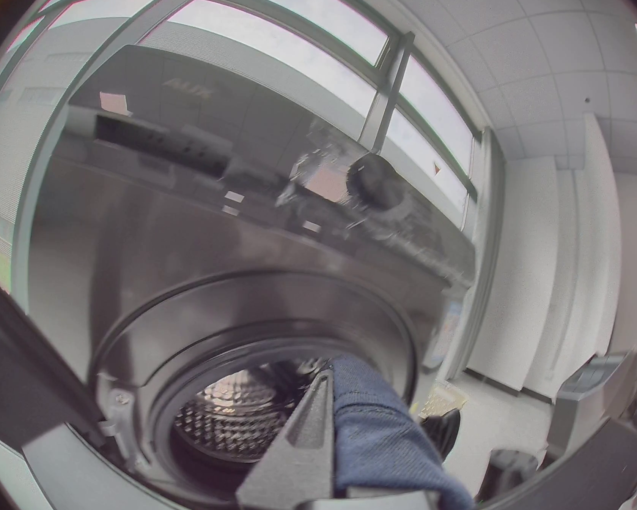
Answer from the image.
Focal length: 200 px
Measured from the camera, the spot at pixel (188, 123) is 4.4 in away.
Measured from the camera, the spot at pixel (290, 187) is 6.0 in away.
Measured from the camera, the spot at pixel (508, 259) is 62.5 in away.
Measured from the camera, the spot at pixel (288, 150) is 5.8 in away.
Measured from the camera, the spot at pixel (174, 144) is 4.5 in away.
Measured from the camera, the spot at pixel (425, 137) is 52.0 in away.
